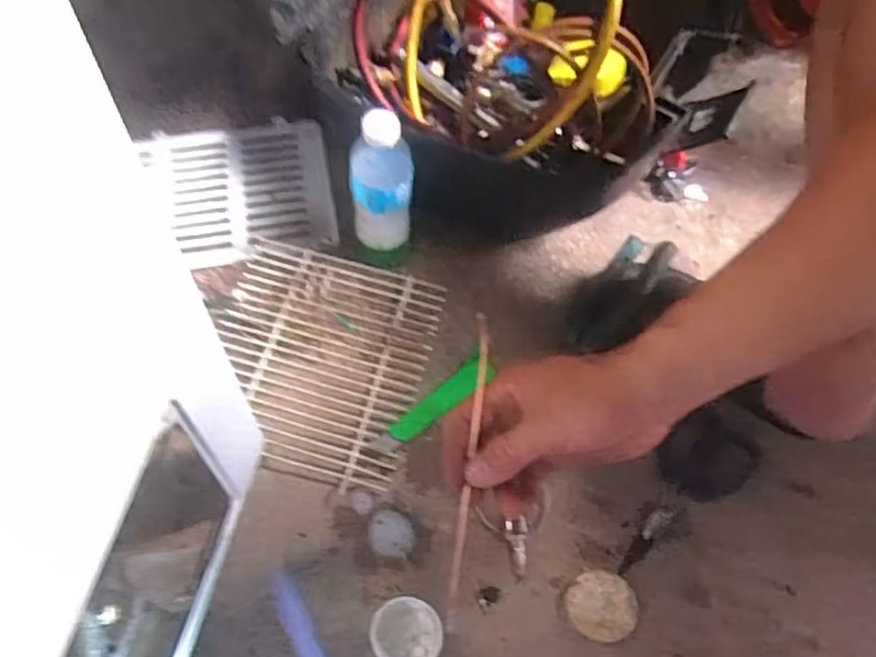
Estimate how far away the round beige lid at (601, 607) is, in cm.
56.2
